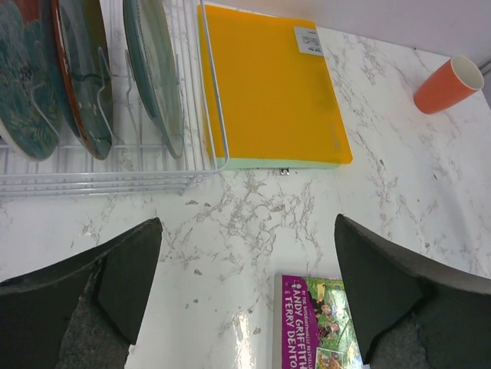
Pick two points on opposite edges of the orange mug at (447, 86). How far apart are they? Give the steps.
True size ≈ 7.8 cm
Endpoints: (437, 69), (457, 103)
Size in pixels = sqrt((457 - 437)^2 + (103 - 69)^2) = 39 px
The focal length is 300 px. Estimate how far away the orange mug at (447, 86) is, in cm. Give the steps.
Depth = focal length * true size / size in pixels = 300 * 7.8 / 39 = 60.0 cm
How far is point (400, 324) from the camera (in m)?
0.083
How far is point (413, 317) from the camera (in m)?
0.076
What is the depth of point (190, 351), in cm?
34.1
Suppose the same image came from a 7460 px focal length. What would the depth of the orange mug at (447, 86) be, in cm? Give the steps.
Depth = focal length * true size / size in pixels = 7460 * 7.8 / 39 = 1492.0 cm
